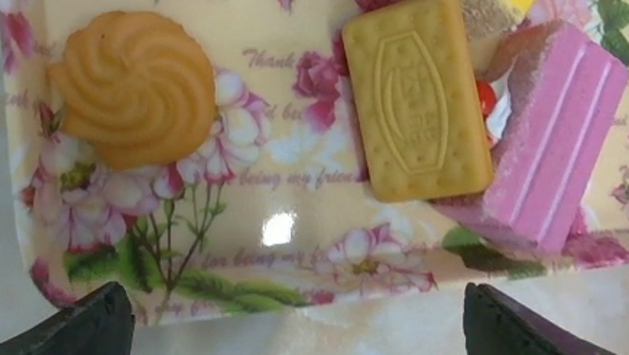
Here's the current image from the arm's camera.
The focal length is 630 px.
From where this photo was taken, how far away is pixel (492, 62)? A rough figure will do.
20 cm.
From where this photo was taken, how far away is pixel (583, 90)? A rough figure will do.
19 cm.
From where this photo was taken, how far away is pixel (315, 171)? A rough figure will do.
19 cm.
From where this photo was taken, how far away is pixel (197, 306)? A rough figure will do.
16 cm.
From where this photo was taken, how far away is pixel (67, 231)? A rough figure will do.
16 cm.
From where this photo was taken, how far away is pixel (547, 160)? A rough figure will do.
19 cm.
